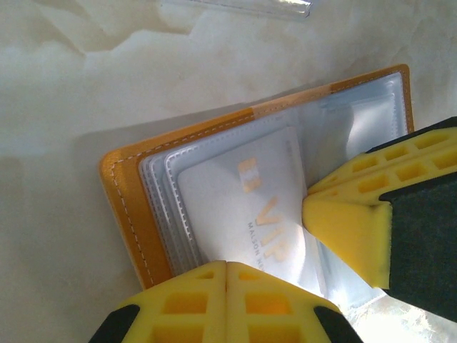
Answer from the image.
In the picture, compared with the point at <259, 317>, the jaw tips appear higher.
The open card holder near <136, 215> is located 4 cm from the end effector's fingertips.
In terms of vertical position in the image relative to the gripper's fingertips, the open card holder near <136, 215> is further up.
